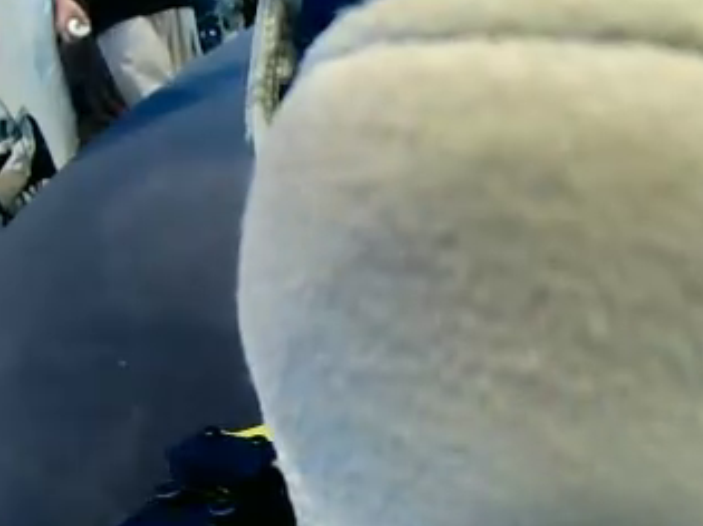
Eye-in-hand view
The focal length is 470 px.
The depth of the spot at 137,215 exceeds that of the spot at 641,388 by 24.0 cm.
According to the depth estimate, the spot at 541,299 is 3.5 cm from the camera.
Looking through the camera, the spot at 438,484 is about 4.1 cm away.
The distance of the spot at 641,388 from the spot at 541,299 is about 1.2 cm.
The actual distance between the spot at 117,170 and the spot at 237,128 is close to 10.7 cm.
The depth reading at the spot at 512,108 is 3.4 cm.
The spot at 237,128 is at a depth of 34.0 cm.
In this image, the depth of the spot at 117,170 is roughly 33.8 cm.
